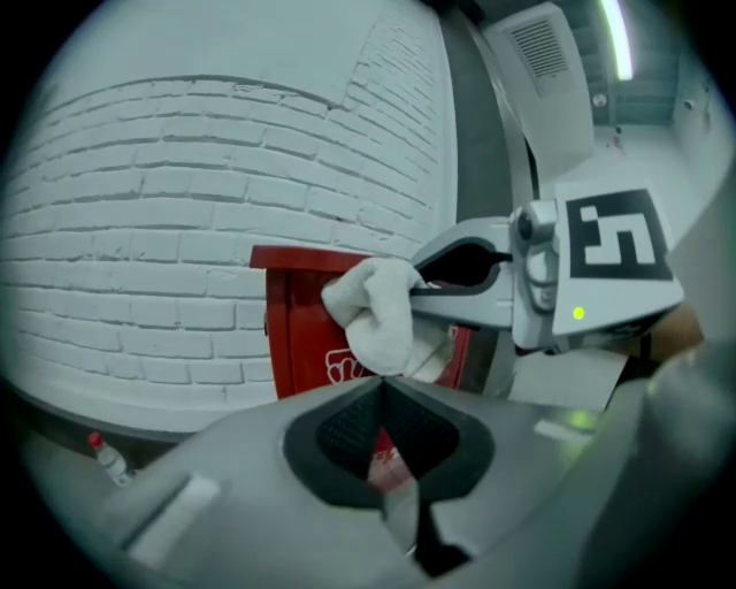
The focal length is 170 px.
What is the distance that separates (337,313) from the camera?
0.16m

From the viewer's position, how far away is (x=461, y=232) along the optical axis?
0.14 m

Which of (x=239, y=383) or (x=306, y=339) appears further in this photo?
(x=239, y=383)

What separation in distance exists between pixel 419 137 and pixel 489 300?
0.66 m

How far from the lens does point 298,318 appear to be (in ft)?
0.50

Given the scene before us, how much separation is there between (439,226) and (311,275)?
552 millimetres

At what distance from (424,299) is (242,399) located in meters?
0.47

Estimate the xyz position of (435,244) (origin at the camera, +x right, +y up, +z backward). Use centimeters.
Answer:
(5.8, 4.5, -15.6)

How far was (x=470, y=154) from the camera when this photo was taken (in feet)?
1.62

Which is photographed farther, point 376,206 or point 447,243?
point 376,206

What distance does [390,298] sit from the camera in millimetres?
126

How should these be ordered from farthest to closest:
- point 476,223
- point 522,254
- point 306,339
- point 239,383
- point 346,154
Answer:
point 346,154
point 239,383
point 306,339
point 476,223
point 522,254

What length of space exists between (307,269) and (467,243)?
137 millimetres

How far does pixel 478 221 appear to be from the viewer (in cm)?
13.3

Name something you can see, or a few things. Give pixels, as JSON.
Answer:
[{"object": "white brick wall", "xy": [173, 219]}]

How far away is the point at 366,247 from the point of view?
44.2cm

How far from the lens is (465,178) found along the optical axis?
0.53m

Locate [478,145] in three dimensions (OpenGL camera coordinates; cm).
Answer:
(38.4, 53.5, -46.3)
